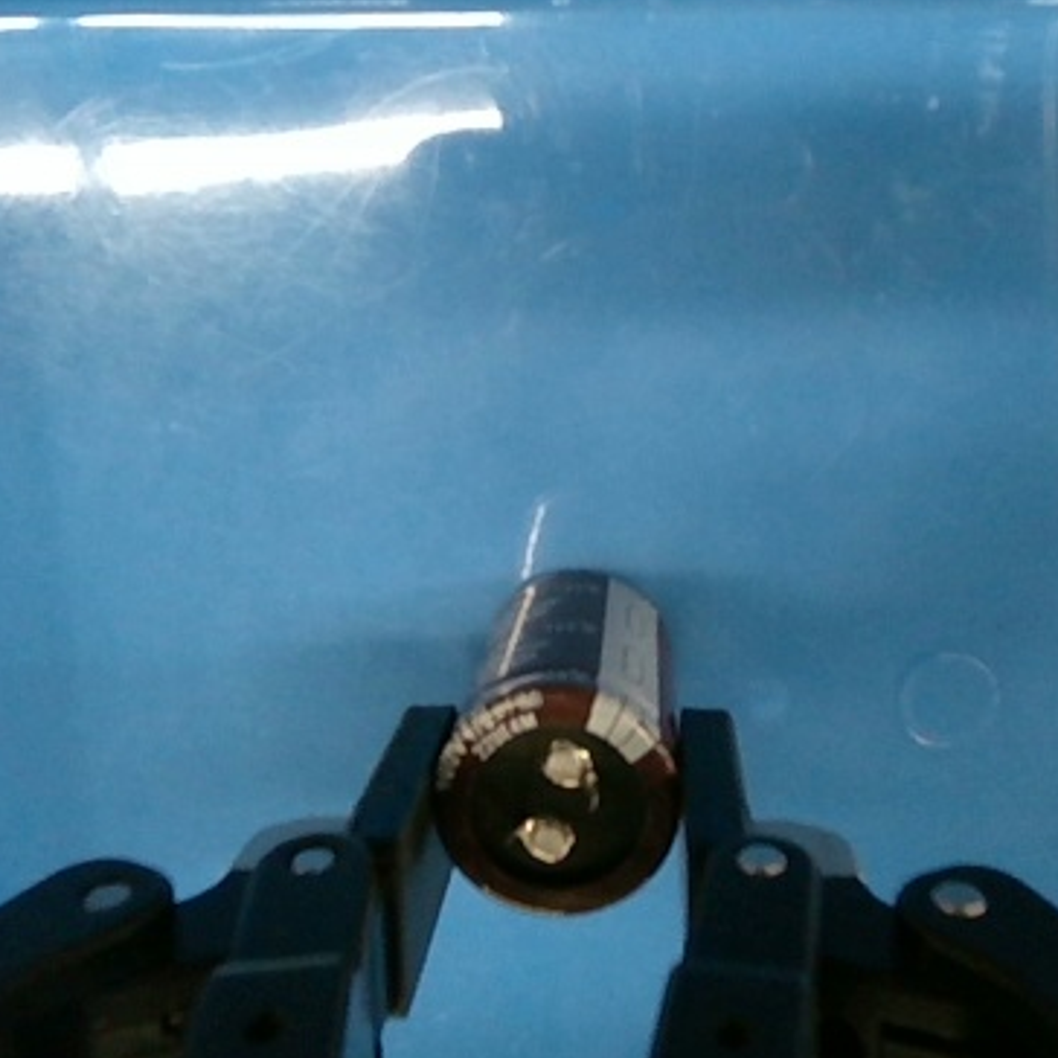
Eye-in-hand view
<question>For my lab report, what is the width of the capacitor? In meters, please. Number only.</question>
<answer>0.027</answer>
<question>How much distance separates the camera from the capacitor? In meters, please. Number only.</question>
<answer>0.136</answer>
